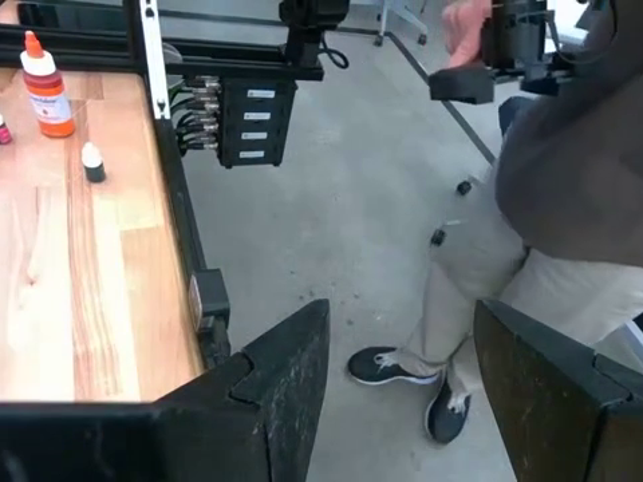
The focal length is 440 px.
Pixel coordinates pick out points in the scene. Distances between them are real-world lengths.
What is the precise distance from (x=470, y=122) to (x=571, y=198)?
220.4cm

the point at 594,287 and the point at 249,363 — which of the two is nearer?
the point at 249,363

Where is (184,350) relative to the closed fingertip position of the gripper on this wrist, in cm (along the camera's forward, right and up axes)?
(31.4, -14.9, -8.3)

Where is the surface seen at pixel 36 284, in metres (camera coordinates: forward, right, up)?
(0.433, -0.266, -0.041)

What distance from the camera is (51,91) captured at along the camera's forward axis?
1.697ft

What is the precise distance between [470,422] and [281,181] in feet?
3.804

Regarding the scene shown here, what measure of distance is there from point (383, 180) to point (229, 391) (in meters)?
1.985

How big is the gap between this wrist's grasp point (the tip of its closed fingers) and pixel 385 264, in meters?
1.579

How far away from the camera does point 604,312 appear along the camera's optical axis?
577 millimetres

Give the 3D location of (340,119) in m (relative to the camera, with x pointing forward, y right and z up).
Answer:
(2.231, 0.105, 0.621)

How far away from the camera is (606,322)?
0.590m

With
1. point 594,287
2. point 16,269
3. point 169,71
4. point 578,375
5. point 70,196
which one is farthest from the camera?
point 169,71

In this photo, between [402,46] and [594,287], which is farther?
[402,46]

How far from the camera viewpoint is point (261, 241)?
161.0 cm

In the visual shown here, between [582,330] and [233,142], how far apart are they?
26.25 inches

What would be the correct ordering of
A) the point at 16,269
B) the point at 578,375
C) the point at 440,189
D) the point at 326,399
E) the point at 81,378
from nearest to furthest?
the point at 578,375, the point at 81,378, the point at 16,269, the point at 326,399, the point at 440,189

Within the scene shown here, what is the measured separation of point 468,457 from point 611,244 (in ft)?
3.200

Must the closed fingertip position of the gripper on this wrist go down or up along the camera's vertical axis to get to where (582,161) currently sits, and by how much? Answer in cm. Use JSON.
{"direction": "up", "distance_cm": 11.6}

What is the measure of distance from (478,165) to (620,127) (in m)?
1.908

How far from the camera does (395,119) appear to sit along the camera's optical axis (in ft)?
7.724

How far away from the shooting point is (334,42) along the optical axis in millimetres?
2784

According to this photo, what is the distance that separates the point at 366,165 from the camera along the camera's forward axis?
6.686 ft

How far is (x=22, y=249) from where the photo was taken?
1.490 feet

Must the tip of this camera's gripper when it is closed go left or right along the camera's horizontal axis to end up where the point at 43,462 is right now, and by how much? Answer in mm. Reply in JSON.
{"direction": "left", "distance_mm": 44}

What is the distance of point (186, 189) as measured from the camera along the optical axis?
55.0 centimetres

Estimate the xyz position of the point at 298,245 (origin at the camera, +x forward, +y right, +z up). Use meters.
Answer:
(1.636, -0.083, -0.018)

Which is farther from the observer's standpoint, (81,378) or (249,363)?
(81,378)
